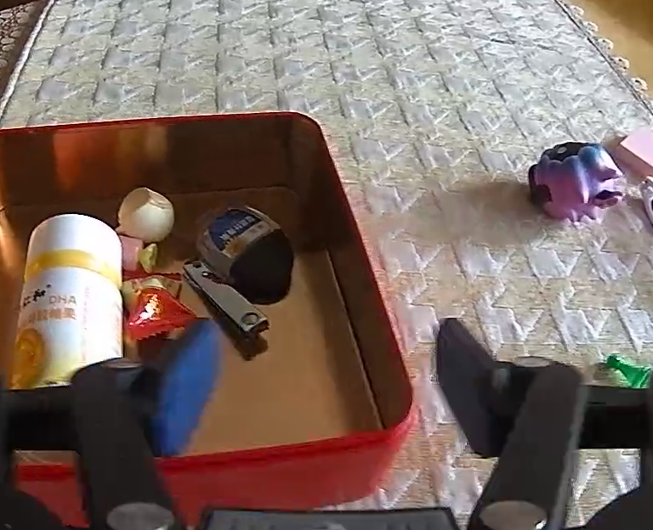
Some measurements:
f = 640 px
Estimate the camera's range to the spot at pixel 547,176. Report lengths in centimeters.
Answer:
36 centimetres
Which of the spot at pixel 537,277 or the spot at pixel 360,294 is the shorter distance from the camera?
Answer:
the spot at pixel 360,294
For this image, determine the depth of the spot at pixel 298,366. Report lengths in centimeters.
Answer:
30 centimetres
